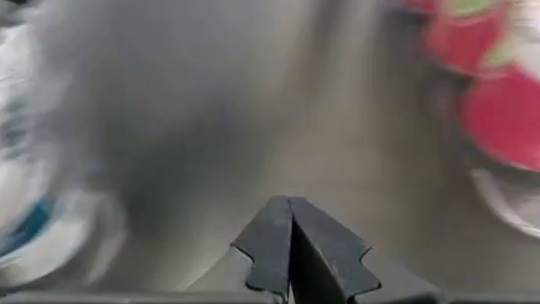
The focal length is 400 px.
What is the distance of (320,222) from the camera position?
0.289 ft

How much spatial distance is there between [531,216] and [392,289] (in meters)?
0.182

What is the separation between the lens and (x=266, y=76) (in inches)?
10.41

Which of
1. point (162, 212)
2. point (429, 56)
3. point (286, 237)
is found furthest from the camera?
point (429, 56)

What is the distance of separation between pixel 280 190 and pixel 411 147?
78 millimetres

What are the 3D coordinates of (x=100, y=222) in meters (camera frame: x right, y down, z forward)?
(-0.088, 0.036, 0.205)

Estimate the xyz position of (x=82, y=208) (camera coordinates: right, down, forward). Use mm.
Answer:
(-98, 30, 207)

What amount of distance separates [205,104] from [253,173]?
0.060 m

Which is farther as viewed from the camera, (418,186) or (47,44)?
(47,44)

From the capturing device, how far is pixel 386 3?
30.7 cm

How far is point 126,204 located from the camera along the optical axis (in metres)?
0.212

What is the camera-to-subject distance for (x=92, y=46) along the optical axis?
0.935 ft

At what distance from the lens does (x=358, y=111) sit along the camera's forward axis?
24.5 cm

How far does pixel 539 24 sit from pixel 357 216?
4.57 inches

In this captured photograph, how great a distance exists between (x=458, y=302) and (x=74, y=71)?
28.7cm

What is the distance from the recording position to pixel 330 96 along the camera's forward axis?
0.829 feet

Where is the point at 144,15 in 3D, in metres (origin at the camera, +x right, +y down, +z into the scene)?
(-0.097, -0.105, 0.305)

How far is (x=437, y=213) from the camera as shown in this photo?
207 millimetres

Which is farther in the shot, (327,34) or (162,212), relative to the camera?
(327,34)

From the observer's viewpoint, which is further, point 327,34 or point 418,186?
point 327,34

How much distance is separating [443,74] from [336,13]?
0.090m

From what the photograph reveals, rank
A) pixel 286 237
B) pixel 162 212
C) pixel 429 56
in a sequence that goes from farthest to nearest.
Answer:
pixel 429 56, pixel 162 212, pixel 286 237

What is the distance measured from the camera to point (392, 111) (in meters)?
0.245
